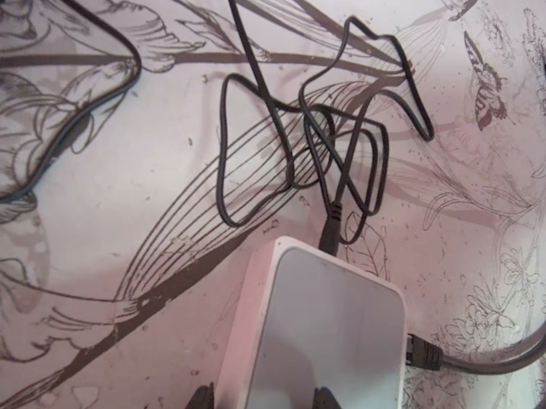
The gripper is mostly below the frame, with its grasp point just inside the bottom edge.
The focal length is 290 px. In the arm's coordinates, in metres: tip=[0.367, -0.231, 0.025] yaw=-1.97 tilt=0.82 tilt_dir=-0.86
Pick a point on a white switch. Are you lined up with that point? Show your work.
White switch: pixel (330, 329)
Where the gripper would land if lowered straight down: (260, 407)
Offset right in the picture ≈ 0.022 m
Offset up in the picture ≈ 0.023 m
Picture right, in the arm's axes = (cos(yaw), sin(yaw)) = (cos(-1.97), sin(-1.97)) = (-0.389, -0.921)
Picture up, in the arm's axes = (-sin(yaw), cos(yaw)) = (0.921, -0.389)
Move = offset right × picture right + offset up × picture up = 0.022 × (-0.389, -0.921) + 0.023 × (0.921, -0.389) = (0.013, -0.029) m
Goal = tip + move = (0.367, -0.231) + (0.013, -0.029) = (0.380, -0.260) m
Length of the move = √(0.013² + (-0.029)²) = 0.032 m
Lined up (within 0.02 m)? 0.032 ≥ 0.02, so no
